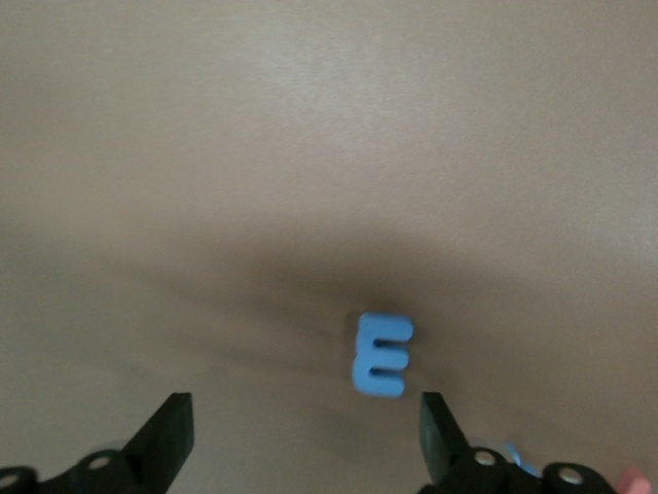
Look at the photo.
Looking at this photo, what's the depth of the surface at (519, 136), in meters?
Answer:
roughly 0.167 meters
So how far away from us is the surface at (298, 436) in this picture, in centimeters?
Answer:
roughly 19.4 centimeters
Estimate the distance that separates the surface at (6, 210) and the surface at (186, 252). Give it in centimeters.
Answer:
roughly 8.2 centimeters
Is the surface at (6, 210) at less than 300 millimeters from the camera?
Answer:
yes
